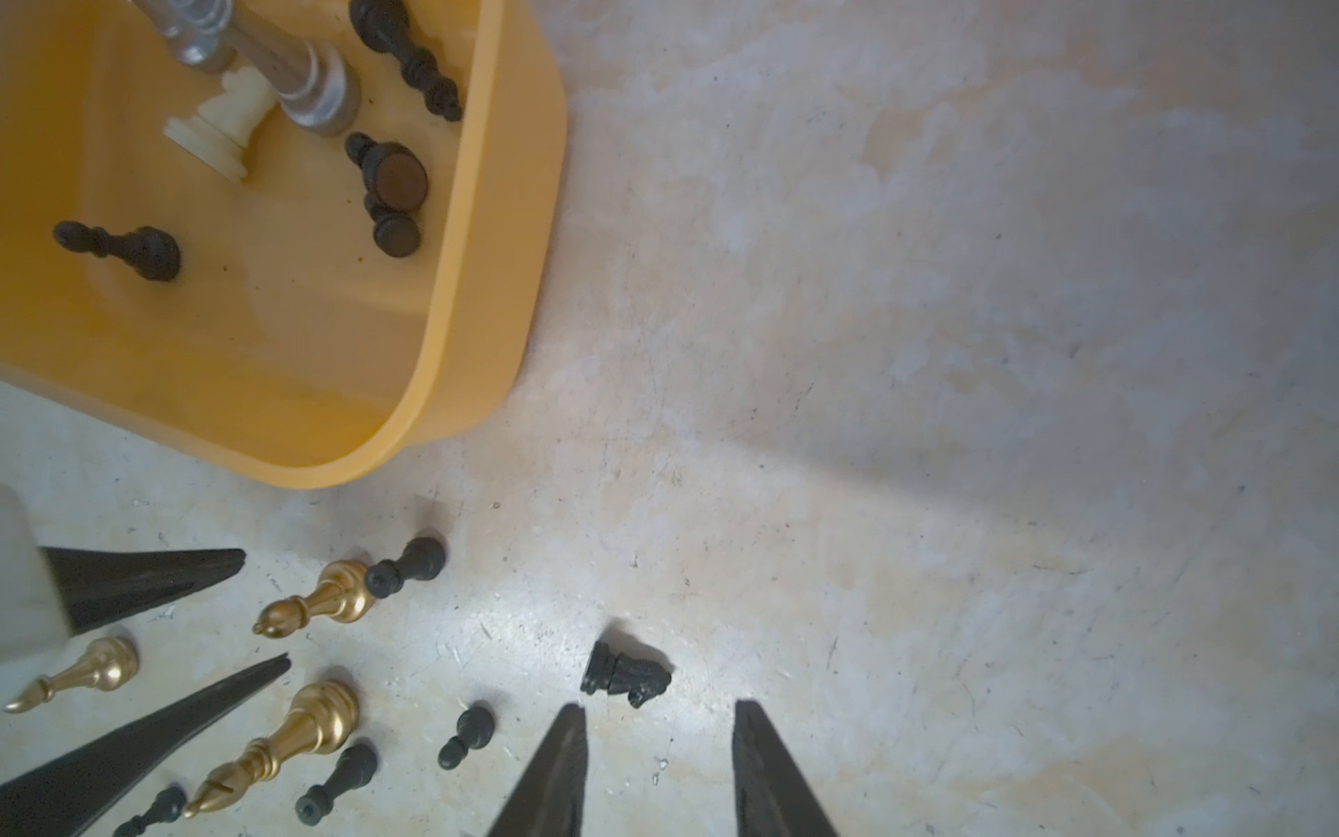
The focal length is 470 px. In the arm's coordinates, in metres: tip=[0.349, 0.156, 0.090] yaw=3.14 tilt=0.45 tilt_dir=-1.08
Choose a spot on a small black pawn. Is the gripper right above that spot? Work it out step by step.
Small black pawn: pixel (146, 248)
Where the gripper would land: (713, 572)
Gap right in the image ≈ -0.238 m
Gap up in the image ≈ 0.117 m
Image right, in the arm's axes = (cos(yaw), sin(yaw)) = (cos(3.14), sin(3.14)) = (-1.000, 0.002)
Image up, in the arm's axes = (-sin(yaw), cos(yaw)) = (-0.002, -1.000)
Move = gap right × image right + gap up × image up = -0.238 × (-1.000, 0.002) + 0.117 × (-0.002, -1.000) = (0.238, -0.117) m
Goal = tip + move = (0.349, 0.156) + (0.238, -0.117) = (0.587, 0.039) m
Distance to move = √(0.238² + (-0.117)²) = 0.265 m
Lined up (within 0.02 m)? 0.265 ≥ 0.02, so no
